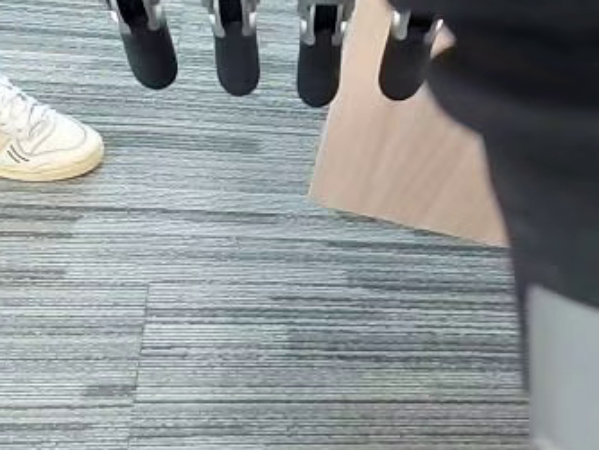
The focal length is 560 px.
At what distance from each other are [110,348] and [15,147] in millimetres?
252

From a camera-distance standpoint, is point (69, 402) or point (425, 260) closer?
point (69, 402)

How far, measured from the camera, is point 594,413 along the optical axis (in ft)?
0.260

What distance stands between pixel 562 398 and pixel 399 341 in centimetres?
48.0

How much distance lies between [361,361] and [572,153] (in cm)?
49.1

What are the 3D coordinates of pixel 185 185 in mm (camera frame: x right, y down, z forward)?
(-131, -45, 634)

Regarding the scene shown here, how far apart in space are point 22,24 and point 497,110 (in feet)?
2.748

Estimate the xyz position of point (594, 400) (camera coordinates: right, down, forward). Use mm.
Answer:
(39, 23, 78)

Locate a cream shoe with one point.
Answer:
(0, 131)

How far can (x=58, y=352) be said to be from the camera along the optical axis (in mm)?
500

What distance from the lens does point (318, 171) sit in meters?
0.534

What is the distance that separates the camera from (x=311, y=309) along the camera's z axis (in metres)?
0.557

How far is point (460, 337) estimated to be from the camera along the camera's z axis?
56.2cm

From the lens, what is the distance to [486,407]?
0.527m

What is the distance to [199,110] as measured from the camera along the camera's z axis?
2.323 ft

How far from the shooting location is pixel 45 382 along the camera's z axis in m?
0.484

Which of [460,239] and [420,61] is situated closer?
[420,61]
